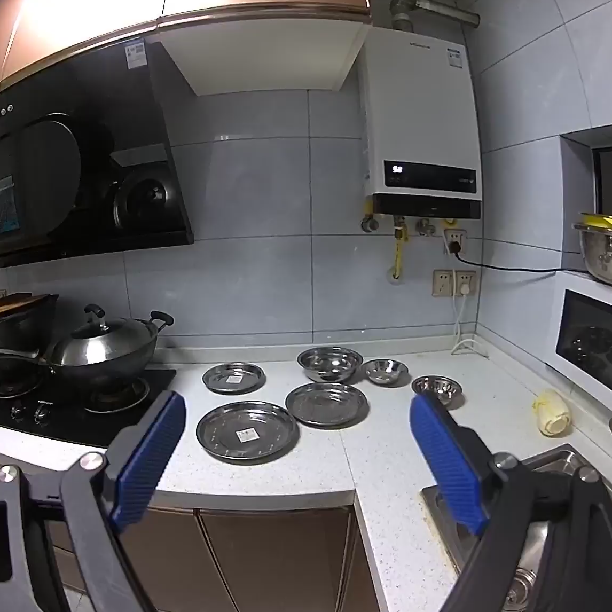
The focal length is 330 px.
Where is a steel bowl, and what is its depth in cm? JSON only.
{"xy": [446, 390], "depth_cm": 72.3}
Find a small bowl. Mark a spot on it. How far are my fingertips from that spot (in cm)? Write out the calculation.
Where the fingertips would meet: at (302, 393), depth ≈ 12.9 cm
Small bowl: at (324, 363), depth ≈ 92.1 cm
Ahead = object depth − fingertip depth = 92.1 − 12.9 = 79.2 cm
Right of the fingertips ≈ 7.1 cm
Down from the fingertips ≈ 13.6 cm
Total distance = √(ahead² + right² + down²) = √(79.2² + 7.1² + 13.6²) = 80.7 cm
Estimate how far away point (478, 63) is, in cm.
74.8
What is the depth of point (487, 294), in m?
0.953
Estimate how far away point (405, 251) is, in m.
0.951
